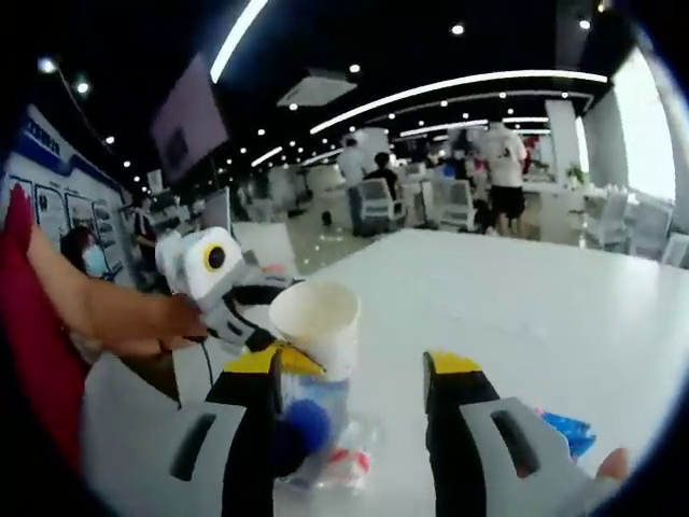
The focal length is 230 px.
is the paper cup at pixel <314, 315> over 0.2 m wide
Options: Yes | No
No
What's the 3D distance the paper cup at pixel <314, 315> to the white strip at pixel <434, 86>?
Options: 6.7 m | 4.4 m | 10.2 m
4.4 m
